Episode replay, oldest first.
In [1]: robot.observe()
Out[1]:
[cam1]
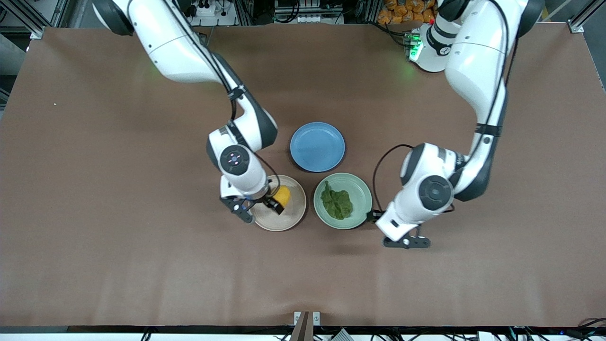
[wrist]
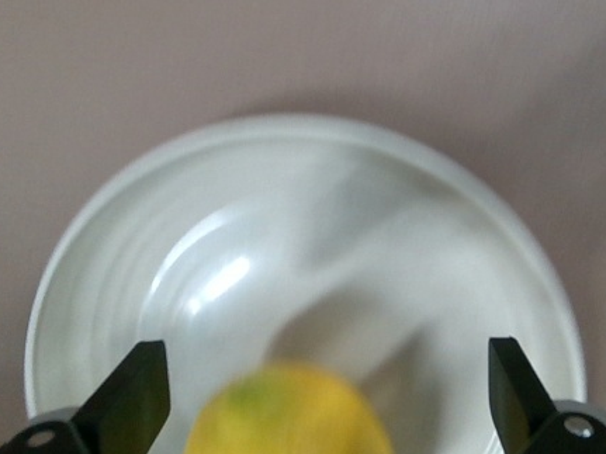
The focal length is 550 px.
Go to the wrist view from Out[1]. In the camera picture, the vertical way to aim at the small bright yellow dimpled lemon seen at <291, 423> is down.
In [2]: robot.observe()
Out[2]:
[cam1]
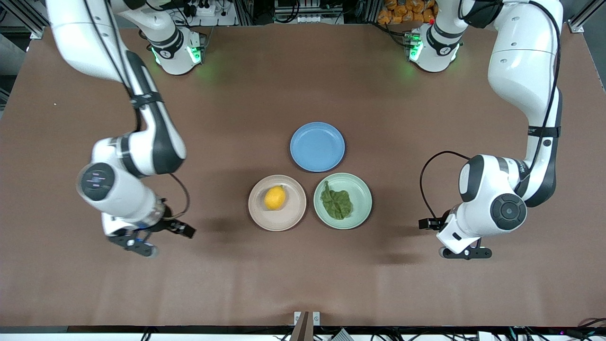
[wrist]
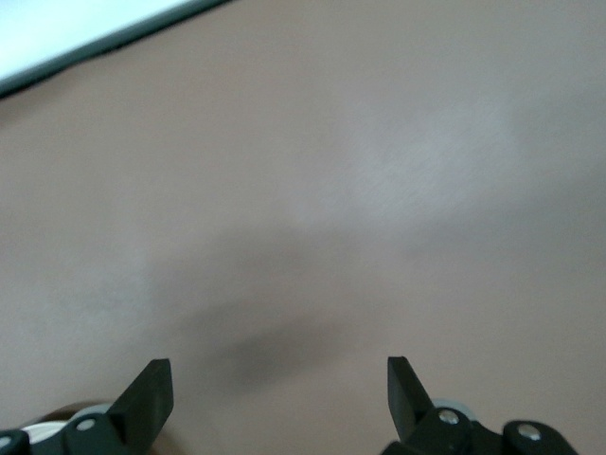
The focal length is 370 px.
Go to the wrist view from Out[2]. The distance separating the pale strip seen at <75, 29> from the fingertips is 14 inches.
